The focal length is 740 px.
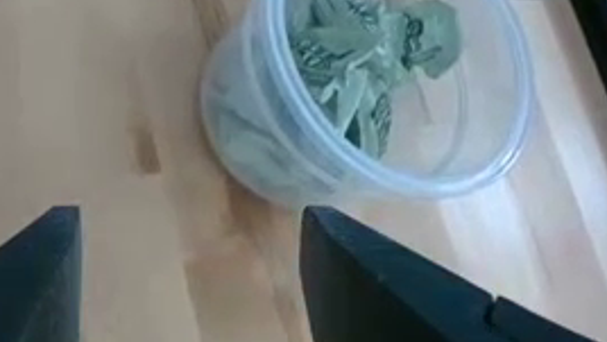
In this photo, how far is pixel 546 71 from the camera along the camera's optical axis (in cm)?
42.6

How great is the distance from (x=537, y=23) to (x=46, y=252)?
0.391m

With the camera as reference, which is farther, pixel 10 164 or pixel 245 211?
pixel 245 211

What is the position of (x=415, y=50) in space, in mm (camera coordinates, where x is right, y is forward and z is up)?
(42, 301, 47)

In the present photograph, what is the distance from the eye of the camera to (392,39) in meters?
0.295

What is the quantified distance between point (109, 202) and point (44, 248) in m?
0.189

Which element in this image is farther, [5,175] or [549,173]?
[549,173]

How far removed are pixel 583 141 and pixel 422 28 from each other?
0.534ft

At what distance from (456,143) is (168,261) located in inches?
4.51

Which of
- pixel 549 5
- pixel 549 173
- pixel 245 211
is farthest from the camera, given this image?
pixel 549 5

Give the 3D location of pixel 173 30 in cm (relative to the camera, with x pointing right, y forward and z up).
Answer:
(-5.5, 30.5, 5.9)

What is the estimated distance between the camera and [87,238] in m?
0.263

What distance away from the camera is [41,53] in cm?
27.1

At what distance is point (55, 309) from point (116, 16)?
23.1 cm

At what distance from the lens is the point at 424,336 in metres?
0.081

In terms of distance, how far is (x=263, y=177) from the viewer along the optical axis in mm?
286

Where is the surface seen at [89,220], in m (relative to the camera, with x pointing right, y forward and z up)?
(-0.078, 0.265, -0.019)

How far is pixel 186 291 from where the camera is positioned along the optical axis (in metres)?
0.280

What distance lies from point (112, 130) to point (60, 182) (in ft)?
0.099

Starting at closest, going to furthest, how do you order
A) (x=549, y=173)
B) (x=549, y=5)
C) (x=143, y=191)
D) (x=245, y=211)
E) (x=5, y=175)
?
(x=5, y=175) → (x=143, y=191) → (x=245, y=211) → (x=549, y=173) → (x=549, y=5)

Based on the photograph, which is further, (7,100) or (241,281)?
(241,281)

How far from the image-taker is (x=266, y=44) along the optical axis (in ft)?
0.745

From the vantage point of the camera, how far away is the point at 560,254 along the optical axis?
15.37 inches
